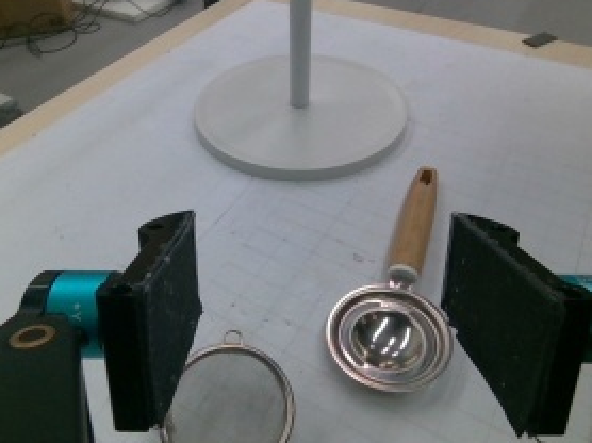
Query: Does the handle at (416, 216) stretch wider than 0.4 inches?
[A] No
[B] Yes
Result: B
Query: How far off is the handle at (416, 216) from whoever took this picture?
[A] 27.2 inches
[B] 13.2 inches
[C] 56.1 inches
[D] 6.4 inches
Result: B
